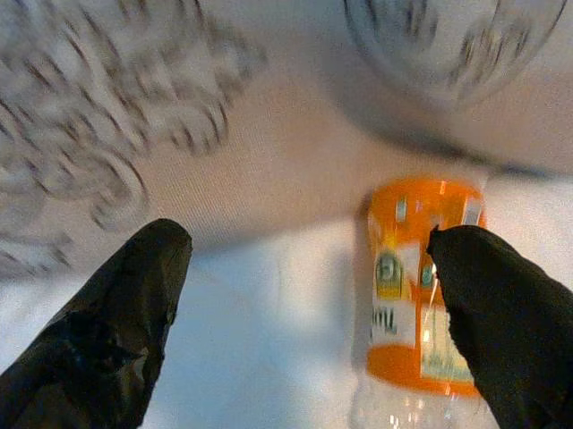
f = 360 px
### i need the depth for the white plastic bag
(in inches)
I can't spot any white plastic bag.

